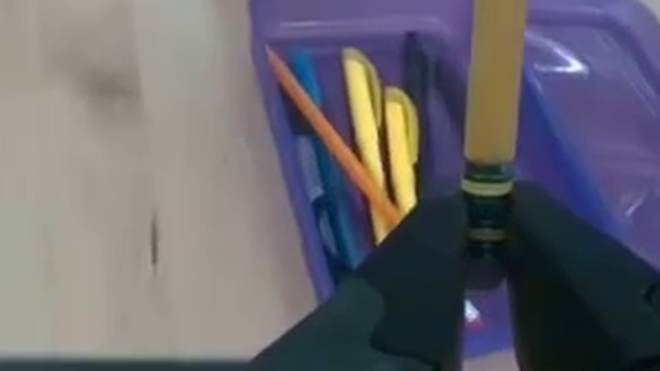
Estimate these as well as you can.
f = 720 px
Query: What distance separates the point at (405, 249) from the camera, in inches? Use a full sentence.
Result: The camera is separated from the point at (405, 249) by 3.3 in.
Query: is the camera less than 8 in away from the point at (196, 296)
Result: Nope.
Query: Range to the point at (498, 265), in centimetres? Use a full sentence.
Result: The point at (498, 265) sits 10.2 cm from the camera.
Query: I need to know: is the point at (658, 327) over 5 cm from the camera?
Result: Yep.
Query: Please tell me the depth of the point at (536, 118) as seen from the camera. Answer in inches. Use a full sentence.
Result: The camera is separated from the point at (536, 118) by 14.7 in.
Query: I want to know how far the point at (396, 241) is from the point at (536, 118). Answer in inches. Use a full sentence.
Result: The distance from the point at (396, 241) to the point at (536, 118) is 12.2 in.
